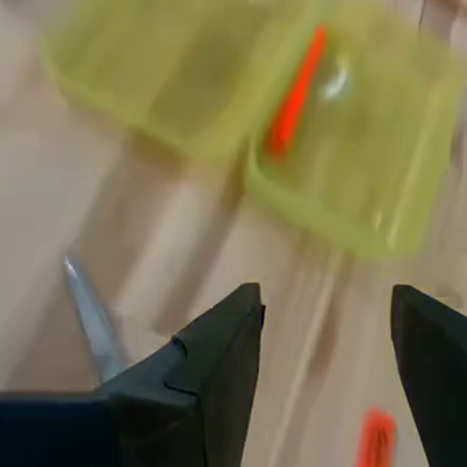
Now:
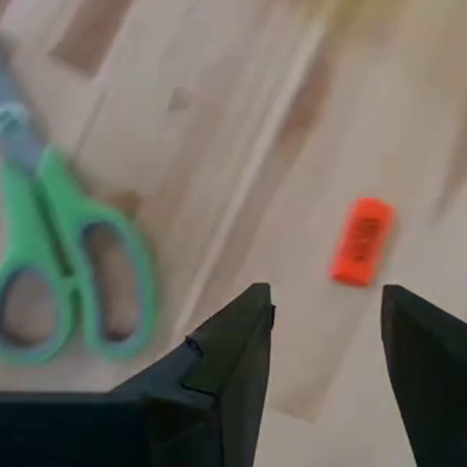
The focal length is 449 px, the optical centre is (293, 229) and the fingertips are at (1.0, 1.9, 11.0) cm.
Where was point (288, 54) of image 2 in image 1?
[309, 306]
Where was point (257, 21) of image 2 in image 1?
[288, 285]
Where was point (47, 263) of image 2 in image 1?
out of view
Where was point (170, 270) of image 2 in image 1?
out of view
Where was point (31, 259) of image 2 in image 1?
out of view
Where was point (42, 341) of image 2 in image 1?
out of view
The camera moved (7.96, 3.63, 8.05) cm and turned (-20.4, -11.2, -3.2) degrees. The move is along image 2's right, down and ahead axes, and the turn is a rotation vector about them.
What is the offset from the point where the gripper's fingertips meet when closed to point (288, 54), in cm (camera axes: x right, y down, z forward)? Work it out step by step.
In image 1: (309, 306)
Lens distortion: small
With the camera's turn undone = (309, 306) rotated by (20.4, 11.2, 3.2) degrees = (400, 147)
Parallax in x = 400 - 288 = 112 px
Pixels from centre = 400 - 293 = 107 px
Depth = (focal length * move right - pixels from centre * move ahead) / parallax = (449 * 7.96 - 107 * 8.05) / 112 = (3574.04 - 861.35) / 112 = 2712.69 / 112 = 24.2 cm
Right of the camera = (x - centre x) * depth / focal length = (288 - 293) * 24.2 / 449 = -0.3 cm
Down from the camera = (y - centre y) * depth / focal length = (54 - 229) * 24.2 / 449 = -9.4 cm
From the fingertips = (right, down, depth) - fingertips = (-0.3, -9.4, 24.2) - (1.0, 1.9, 11.0) = (-1.3, -11.3, 13.2) cm
Would closing now pinch that exact spot? no
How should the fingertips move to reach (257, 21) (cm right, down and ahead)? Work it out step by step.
In image 1: (288, 285)
Lens distortion: small
With the camera's turn undone = (288, 285) rotated by (20.4, 11.2, 3.2) degrees = (380, 124)
Parallax in x = 380 - 257 = 123 px
Pixels from centre = 380 - 293 = 87 px
Depth = (focal length * move right - pixels from centre * move ahead) / parallax = (449 * 7.96 - 87 * 8.05) / 123 = (3574.04 - 700.35) / 123 = 2873.69 / 123 = 23.4 cm
Right of the camera = (x - centre x) * depth / focal length = (257 - 293) * 23.4 / 449 = -1.9 cm
Down from the camera = (y - centre y) * depth / focal length = (21 - 229) * 23.4 / 449 = -10.8 cm
From the fingertips = (right, down, depth) - fingertips = (-1.9, -10.8, 23.4) - (1.0, 1.9, 11.0) = (-2.9, -12.7, 12.4) cm
Would closing now pinch that exact spot? no
